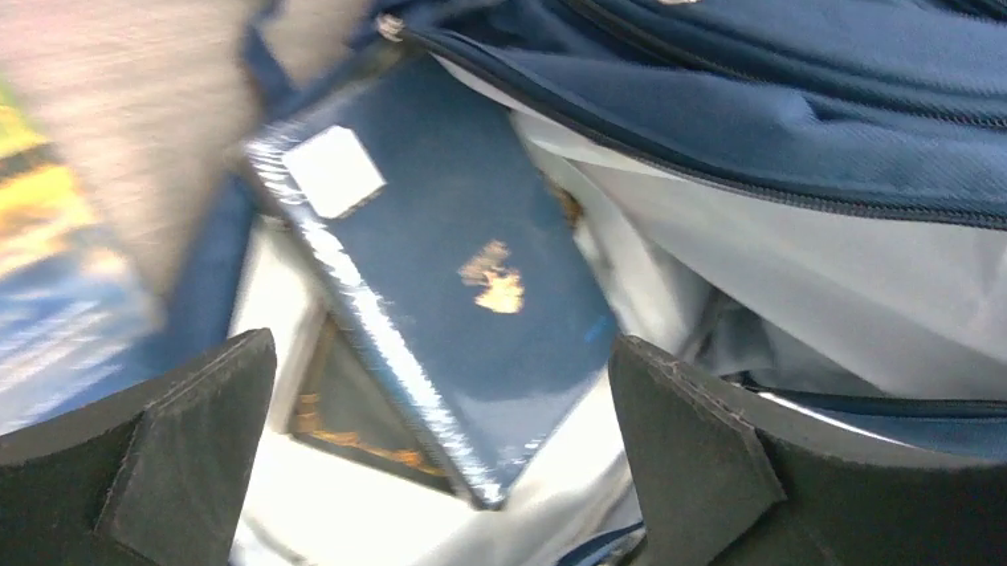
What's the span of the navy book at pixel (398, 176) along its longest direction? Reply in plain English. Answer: The maximum extent of the navy book at pixel (398, 176) is roughly 8.5 in.
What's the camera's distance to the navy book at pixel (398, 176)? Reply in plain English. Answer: In this image, the depth of the navy book at pixel (398, 176) is roughly 11.3 in.
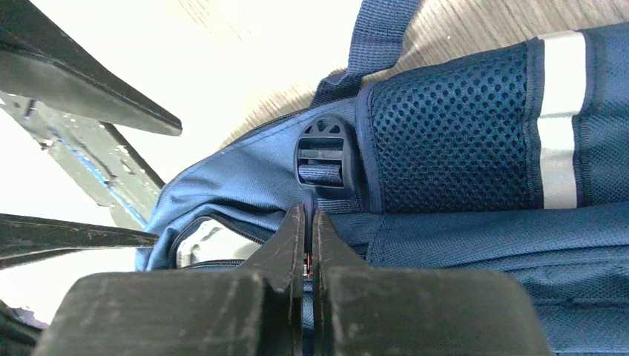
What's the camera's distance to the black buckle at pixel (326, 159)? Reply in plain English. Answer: In this image, the depth of the black buckle at pixel (326, 159) is roughly 6.0 in.
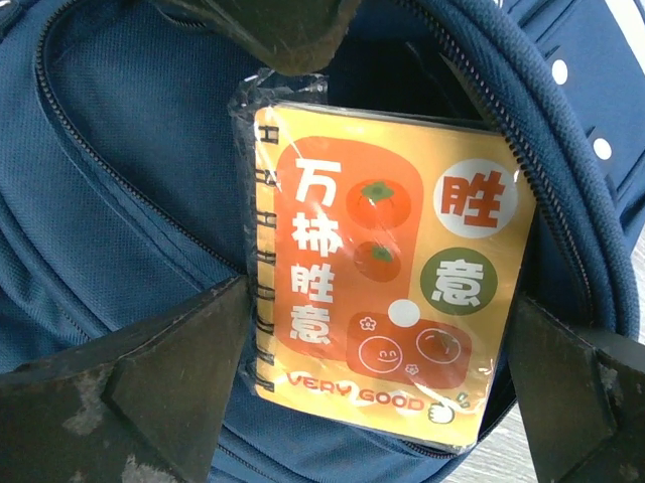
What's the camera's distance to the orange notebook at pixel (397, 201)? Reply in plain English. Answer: In this image, the depth of the orange notebook at pixel (397, 201) is roughly 4.7 in.
